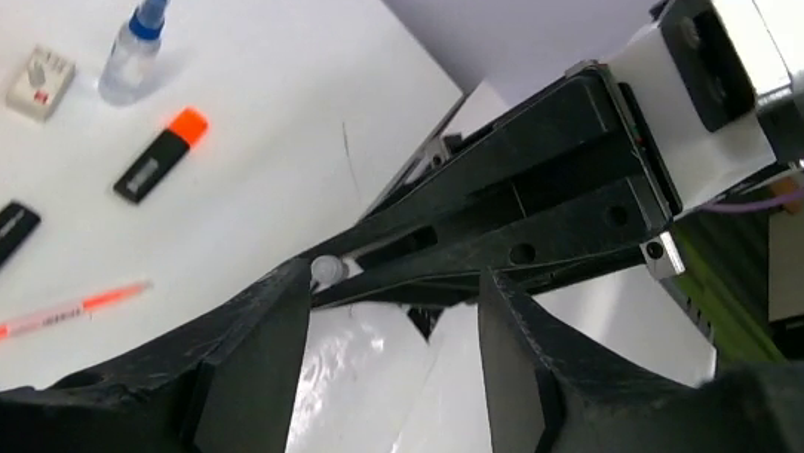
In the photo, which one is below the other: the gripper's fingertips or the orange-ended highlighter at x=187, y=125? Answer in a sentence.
In the photo, the gripper's fingertips are below the orange-ended highlighter at x=187, y=125.
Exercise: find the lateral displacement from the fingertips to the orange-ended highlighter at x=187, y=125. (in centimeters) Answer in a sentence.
In the left-right direction, the orange-ended highlighter at x=187, y=125 is displaced from the claw by 19.9 centimeters to the left.
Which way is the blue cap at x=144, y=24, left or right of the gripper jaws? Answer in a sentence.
Measured against the claw, the blue cap at x=144, y=24 lies left.
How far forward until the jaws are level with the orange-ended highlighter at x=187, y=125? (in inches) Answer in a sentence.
Moving straight along its axis, the tool tip reaches the level of the orange-ended highlighter at x=187, y=125 after 12.1 inches.
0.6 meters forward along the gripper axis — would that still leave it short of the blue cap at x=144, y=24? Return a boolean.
false
